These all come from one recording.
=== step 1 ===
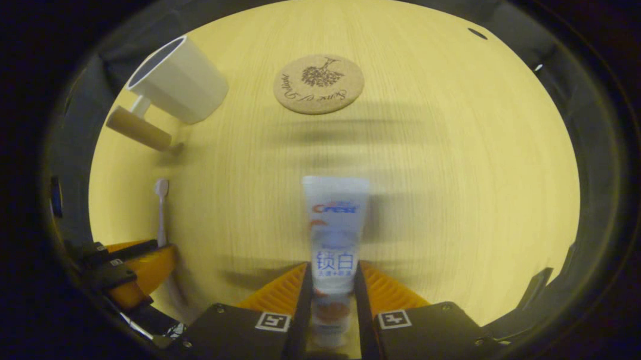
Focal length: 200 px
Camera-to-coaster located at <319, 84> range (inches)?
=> 6.9
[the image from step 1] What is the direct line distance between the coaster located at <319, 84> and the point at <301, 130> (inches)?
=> 2.5
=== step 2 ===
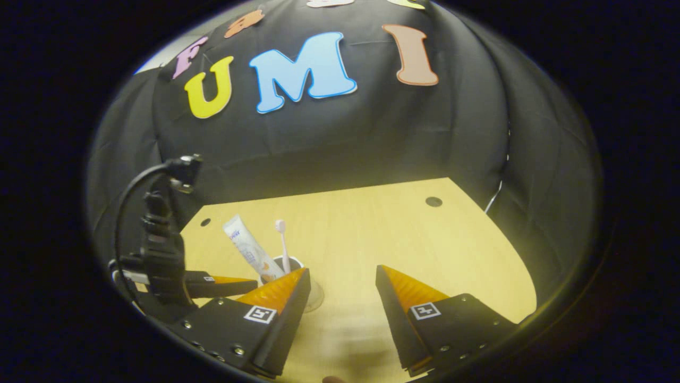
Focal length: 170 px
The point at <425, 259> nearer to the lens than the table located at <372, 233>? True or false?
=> True
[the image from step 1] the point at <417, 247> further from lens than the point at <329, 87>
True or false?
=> False
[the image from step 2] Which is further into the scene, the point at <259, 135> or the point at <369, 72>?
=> point at <259, 135>
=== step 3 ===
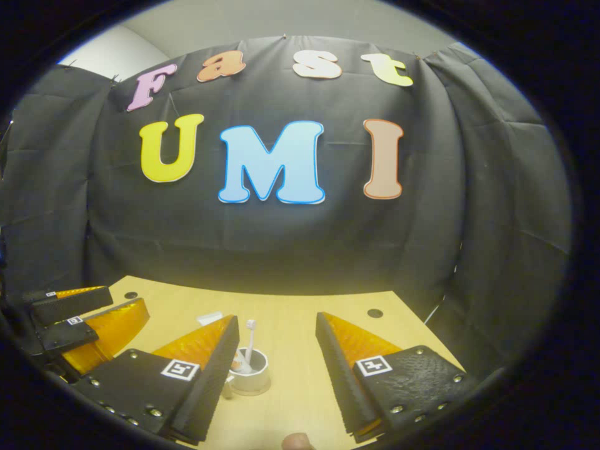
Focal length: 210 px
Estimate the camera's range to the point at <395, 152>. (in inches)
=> 22.8
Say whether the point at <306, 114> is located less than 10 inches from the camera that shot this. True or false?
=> False
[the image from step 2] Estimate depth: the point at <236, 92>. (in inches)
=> 17.5
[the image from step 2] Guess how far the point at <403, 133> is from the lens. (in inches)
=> 18.6
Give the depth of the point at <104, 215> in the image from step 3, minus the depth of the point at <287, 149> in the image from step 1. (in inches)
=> 16.9
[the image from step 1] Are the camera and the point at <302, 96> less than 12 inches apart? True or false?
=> True
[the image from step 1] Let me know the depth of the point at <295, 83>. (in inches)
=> 7.0
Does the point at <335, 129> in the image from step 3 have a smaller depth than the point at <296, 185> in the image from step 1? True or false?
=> False
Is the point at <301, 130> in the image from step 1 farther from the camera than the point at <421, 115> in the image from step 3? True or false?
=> False
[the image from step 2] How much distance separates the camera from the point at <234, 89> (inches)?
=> 17.2
